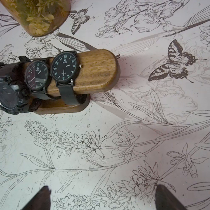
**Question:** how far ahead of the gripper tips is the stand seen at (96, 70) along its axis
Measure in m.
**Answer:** About 0.119 m along the axis.

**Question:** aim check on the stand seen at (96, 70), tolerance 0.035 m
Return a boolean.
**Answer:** False

